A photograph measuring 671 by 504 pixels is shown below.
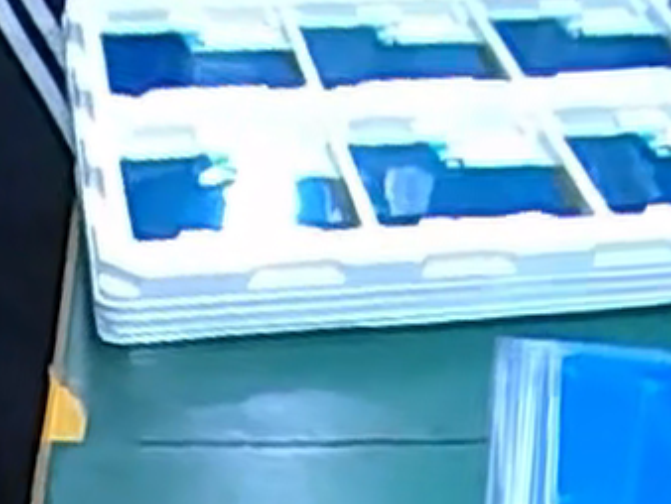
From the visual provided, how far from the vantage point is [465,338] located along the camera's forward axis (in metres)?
0.619

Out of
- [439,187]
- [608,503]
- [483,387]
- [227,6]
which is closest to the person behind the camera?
[608,503]

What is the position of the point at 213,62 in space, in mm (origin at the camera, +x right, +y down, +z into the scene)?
(-59, -91, 768)

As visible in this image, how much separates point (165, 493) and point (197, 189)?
0.194 m

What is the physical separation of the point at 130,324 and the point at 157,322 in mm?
12

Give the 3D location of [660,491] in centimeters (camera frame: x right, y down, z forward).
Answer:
(11.1, 8.2, 52.5)

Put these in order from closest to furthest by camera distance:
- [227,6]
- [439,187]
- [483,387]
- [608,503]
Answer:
[608,503], [483,387], [439,187], [227,6]

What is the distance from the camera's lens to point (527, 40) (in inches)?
32.16

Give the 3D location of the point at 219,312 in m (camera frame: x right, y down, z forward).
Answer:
(-0.045, 0.024, 0.605)

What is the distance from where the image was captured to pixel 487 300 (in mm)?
618

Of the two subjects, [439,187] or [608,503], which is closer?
[608,503]

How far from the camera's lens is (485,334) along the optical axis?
24.36 inches

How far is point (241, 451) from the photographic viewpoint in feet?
1.847

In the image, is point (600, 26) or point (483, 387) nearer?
point (483, 387)

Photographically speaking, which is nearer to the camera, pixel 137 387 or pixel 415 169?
pixel 137 387

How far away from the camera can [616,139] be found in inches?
27.65

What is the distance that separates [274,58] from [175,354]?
197 millimetres

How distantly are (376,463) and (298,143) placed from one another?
196 mm

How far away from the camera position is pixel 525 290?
61.9cm

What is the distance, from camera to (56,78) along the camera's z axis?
3.477ft

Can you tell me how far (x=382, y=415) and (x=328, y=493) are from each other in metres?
0.050

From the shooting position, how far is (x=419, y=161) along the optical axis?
69.2 cm

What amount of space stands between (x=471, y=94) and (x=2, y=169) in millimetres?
450
